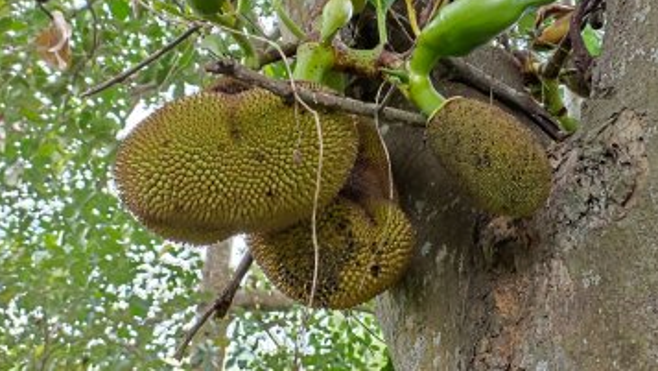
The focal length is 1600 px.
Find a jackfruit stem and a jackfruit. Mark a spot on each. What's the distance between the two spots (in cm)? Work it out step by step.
Jackfruit stem: pixel (423, 82), depth ≈ 137.6 cm
Jackfruit: pixel (231, 165), depth ≈ 132.7 cm
Offset in the image plane ≈ 17.3 cm
Depth offset = 137.6 - 132.7 = 4.9 cm
Total distance = √(offset in the image plane² + depth offset²) = √(17.3² + 4.9²) = 18.0 cm
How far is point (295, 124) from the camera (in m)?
1.347
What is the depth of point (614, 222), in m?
1.200
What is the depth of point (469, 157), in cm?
127.0
